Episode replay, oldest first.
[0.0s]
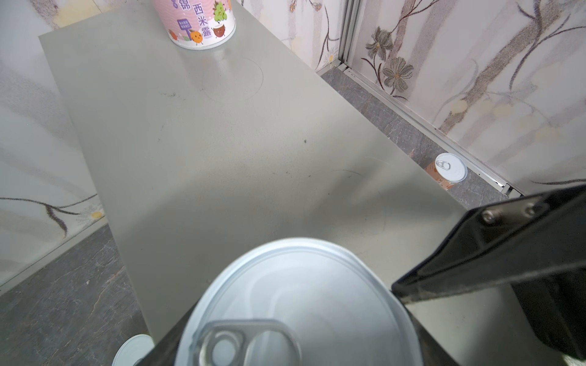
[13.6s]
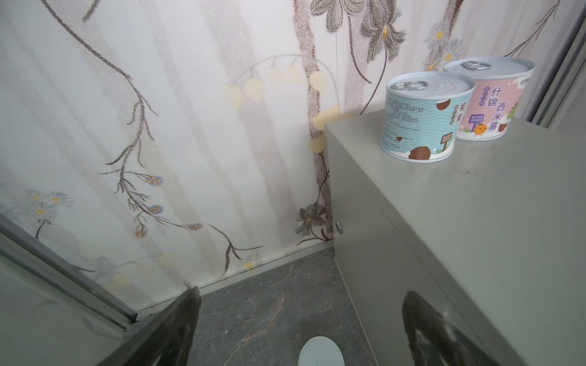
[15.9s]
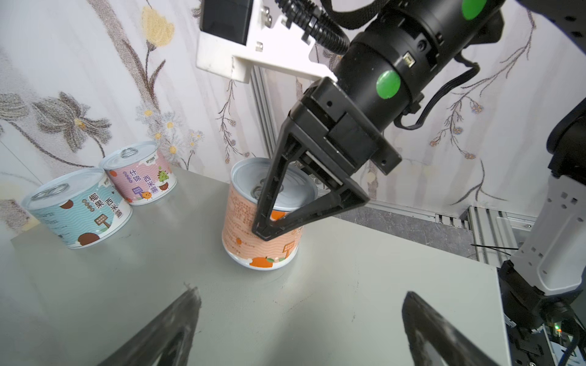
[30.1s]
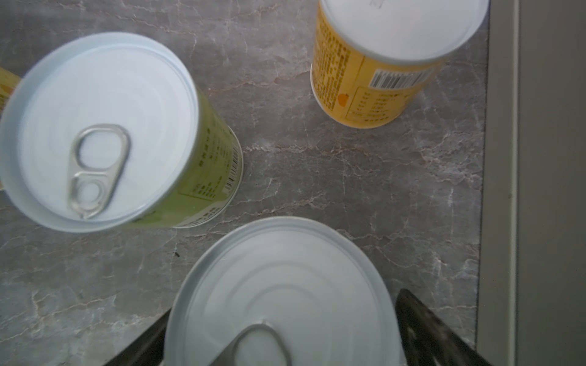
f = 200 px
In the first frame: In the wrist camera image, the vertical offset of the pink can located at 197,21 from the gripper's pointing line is 5.0 inches up.
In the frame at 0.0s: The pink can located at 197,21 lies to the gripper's left.
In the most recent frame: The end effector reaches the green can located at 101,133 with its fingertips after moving 3.0 inches left, 2.7 inches up and 0.7 inches forward.
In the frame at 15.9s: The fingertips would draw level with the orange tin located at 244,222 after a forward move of 2.5 inches.
